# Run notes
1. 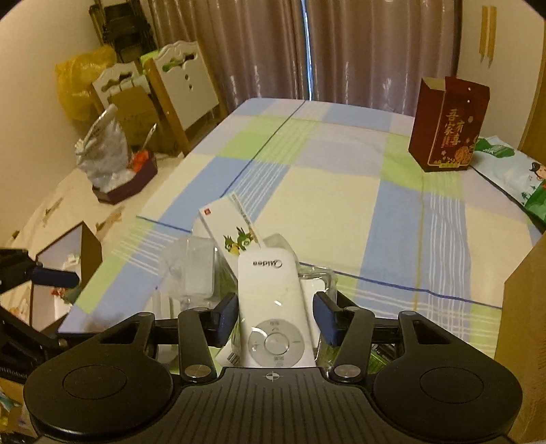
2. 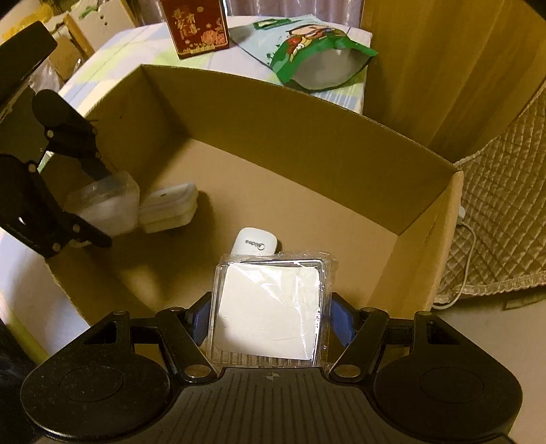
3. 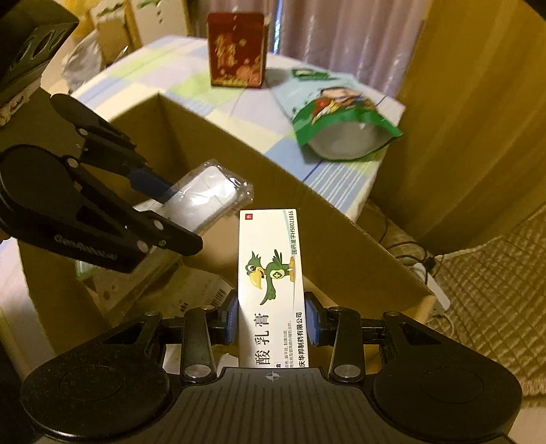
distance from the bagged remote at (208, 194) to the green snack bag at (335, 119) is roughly 22 cm
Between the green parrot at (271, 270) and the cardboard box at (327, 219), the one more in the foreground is the green parrot.
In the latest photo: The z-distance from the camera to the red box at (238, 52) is 37 cm.
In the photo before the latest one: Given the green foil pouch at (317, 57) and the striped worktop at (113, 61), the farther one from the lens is the striped worktop.
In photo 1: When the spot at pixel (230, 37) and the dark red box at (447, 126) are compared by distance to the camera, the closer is the dark red box at (447, 126).
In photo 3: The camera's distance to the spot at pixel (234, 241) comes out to 29 cm.
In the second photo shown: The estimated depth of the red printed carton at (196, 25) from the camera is 33 cm.
